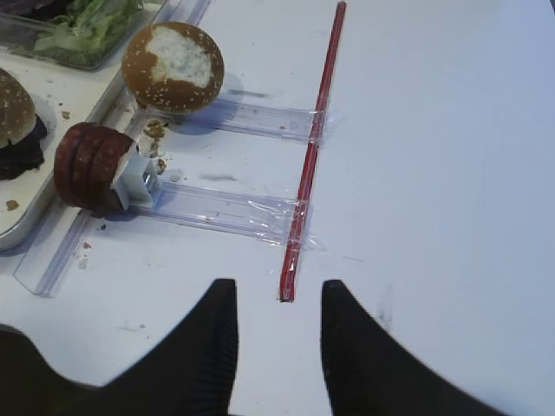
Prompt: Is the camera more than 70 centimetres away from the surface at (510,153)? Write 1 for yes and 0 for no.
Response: 0

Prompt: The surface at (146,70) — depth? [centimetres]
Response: 33.8 centimetres

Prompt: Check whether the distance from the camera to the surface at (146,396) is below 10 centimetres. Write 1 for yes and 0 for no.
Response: 1

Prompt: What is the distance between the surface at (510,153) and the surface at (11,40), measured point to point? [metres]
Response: 0.510 metres

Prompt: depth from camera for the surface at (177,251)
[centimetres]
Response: 32.0 centimetres

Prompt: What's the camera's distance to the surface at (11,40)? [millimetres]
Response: 448 millimetres

